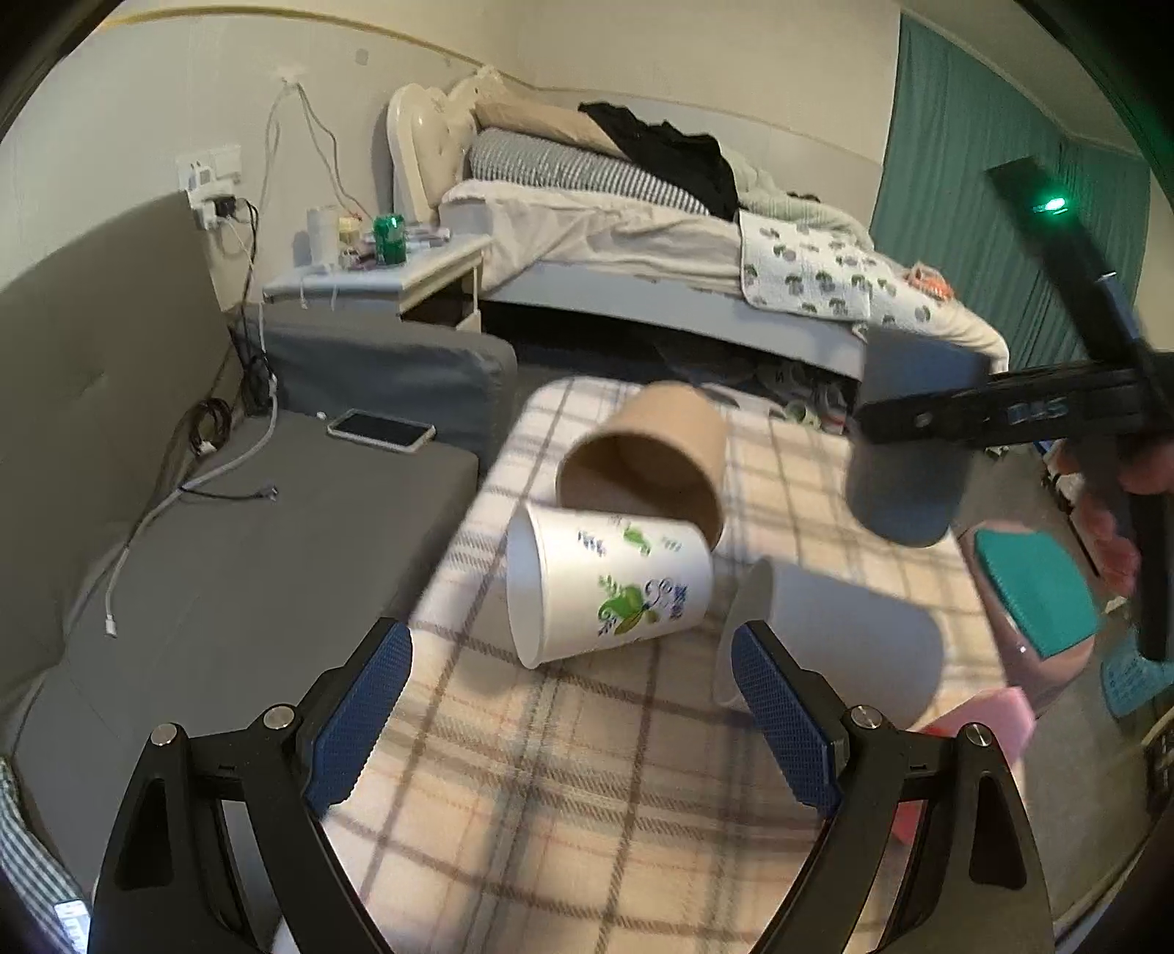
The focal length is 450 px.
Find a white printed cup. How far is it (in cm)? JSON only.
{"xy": [610, 588], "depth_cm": 17.1}
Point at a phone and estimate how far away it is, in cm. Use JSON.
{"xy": [382, 430], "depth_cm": 63.8}
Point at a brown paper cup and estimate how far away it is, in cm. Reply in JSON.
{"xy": [646, 463], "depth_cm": 25.9}
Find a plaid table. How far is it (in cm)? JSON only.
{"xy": [588, 808], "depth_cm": 15.4}
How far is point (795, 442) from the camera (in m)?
0.37
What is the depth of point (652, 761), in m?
0.17
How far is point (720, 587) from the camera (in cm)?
24.5
